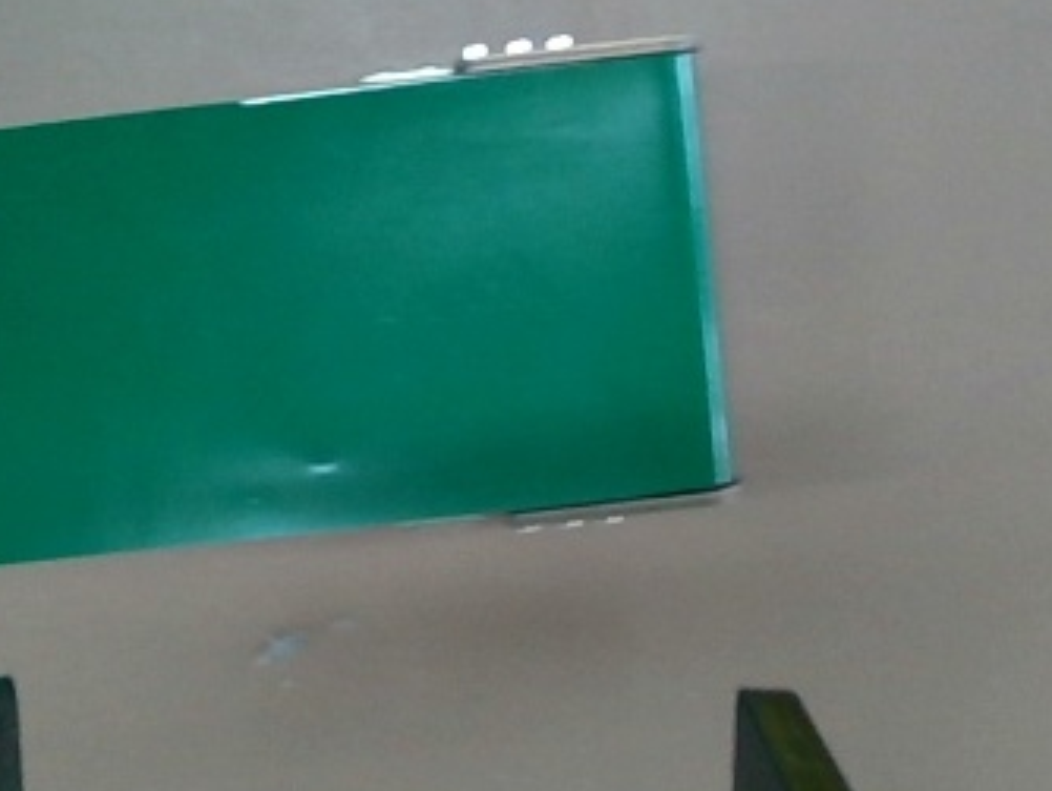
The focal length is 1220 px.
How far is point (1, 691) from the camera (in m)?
0.15
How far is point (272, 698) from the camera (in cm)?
49.8
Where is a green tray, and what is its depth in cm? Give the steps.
Pixel: (401, 300)
Edge pixels: (51, 127), (94, 553)
Size in pixels = sqrt((94 - 51)**2 + (553 - 127)**2) = 428 px
Actual size ~ 14.6 cm
Distance from the camera = focal length * actual size / size in pixels = 1220 * 14.6 / 428 = 41.6 cm
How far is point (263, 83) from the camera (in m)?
0.48
